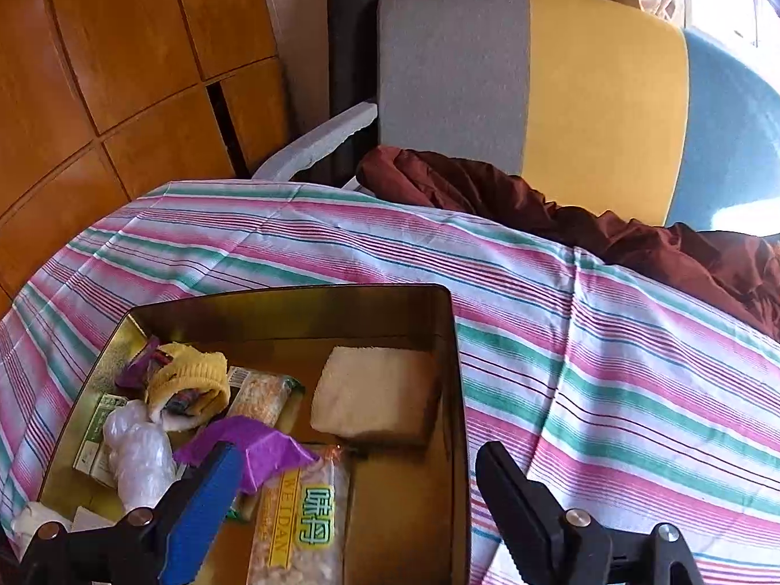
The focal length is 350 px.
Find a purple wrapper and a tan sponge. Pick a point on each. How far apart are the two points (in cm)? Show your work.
Purple wrapper: at (250, 445), depth ≈ 16.1 cm
Tan sponge: at (375, 394), depth ≈ 20.2 cm
Gap in the image plane ≈ 6.5 cm
Depth gap = 20.2 − 16.1 = 4.1 cm
Total distance = √(gap in the image plane² + depth gap²) = √(6.5² + 4.1²) = 7.7 cm
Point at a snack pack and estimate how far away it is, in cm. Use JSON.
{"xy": [303, 537], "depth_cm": 16.1}
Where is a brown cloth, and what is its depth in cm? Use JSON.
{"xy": [566, 209], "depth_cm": 32.8}
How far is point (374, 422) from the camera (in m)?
0.19
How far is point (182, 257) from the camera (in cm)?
39.4
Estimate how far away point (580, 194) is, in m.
0.65
